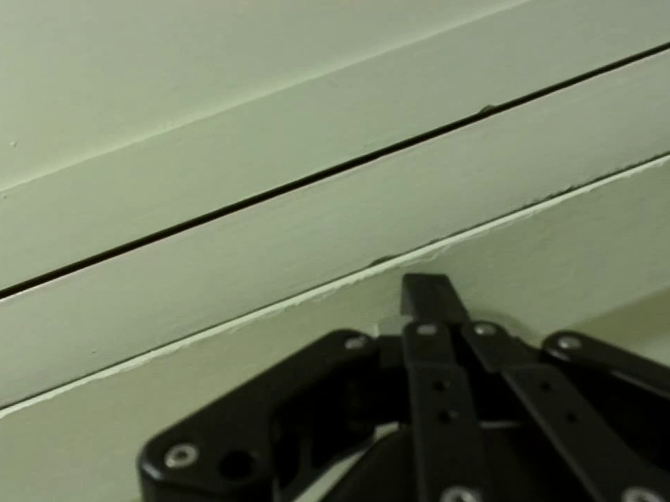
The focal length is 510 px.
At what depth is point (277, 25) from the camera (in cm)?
24.1

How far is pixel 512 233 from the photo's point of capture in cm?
21.7

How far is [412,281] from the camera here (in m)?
0.158

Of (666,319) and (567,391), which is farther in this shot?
(666,319)

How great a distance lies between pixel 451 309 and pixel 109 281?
152mm

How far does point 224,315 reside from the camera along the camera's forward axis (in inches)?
8.75

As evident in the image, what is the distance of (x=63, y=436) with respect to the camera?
0.651ft

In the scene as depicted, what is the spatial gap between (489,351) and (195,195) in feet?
0.510

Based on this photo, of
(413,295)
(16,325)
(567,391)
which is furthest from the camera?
(16,325)

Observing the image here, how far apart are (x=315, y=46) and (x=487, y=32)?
8.1cm

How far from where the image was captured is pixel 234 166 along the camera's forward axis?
23.2 centimetres

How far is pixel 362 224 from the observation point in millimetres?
230

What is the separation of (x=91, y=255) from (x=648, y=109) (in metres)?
0.261

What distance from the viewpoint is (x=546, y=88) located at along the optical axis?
24.1 cm

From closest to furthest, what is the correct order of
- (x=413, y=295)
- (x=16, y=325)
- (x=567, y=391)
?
(x=567, y=391) → (x=413, y=295) → (x=16, y=325)

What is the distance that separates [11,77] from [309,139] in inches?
5.36

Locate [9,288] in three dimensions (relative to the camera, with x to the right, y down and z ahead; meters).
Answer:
(-0.139, 0.016, 0.218)

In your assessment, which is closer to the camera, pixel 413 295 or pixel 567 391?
pixel 567 391

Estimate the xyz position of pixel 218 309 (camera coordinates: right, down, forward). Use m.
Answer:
(-0.051, 0.025, 0.222)

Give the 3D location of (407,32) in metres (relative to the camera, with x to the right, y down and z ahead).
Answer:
(0.034, -0.103, 0.242)

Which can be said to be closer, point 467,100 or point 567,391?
point 567,391

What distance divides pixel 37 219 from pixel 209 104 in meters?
0.091

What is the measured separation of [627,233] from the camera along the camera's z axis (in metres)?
0.220
